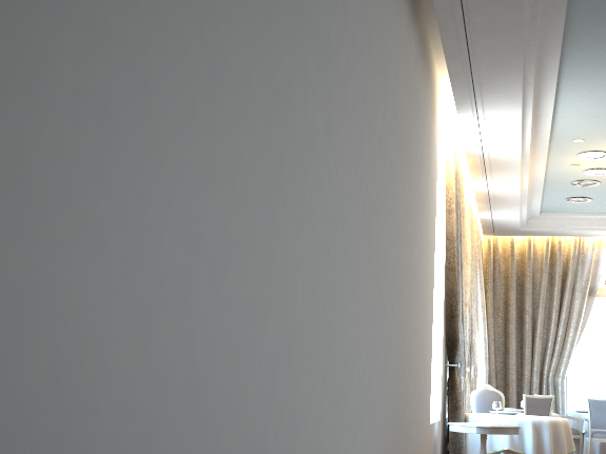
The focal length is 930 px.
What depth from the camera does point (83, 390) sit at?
6.46 feet

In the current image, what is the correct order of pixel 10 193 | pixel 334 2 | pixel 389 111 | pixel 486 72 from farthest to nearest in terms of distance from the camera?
pixel 486 72 > pixel 389 111 > pixel 334 2 > pixel 10 193

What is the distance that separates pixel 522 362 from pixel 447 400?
19.6 feet

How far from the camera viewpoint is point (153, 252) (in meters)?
2.33

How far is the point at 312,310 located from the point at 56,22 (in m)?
2.45

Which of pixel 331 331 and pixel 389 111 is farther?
pixel 389 111

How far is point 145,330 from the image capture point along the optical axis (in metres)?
2.29

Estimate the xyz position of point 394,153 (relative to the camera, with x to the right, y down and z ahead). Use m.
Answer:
(0.66, -0.53, 6.74)

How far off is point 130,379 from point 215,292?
65 centimetres

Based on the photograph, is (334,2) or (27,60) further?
(334,2)

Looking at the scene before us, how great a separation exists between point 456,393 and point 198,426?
30.4 ft

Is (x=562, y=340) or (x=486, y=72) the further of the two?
(x=562, y=340)

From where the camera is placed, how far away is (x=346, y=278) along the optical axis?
4913 millimetres

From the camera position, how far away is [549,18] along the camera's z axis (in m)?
7.85

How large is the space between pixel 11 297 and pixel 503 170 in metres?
11.2

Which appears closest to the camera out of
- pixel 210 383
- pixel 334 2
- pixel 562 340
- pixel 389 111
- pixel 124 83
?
pixel 124 83

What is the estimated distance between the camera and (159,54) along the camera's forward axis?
2373 mm

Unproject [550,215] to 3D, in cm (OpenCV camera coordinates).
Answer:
(440, -21, 1648)

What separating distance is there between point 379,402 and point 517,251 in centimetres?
1209

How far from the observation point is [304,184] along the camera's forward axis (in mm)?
3939

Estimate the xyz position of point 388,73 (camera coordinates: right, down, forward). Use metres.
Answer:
(0.58, -1.04, 6.37)

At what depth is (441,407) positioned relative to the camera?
11160 mm

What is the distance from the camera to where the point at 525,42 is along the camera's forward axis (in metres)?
7.97
